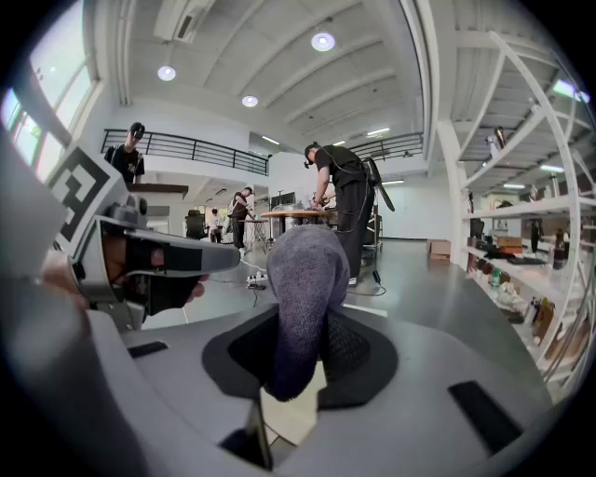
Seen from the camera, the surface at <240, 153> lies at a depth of 485 cm.
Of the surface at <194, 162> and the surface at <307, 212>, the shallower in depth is the surface at <307, 212>.
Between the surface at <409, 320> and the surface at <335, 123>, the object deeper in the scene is the surface at <335, 123>.
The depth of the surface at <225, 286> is 126 cm.
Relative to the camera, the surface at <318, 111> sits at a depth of 483 cm.
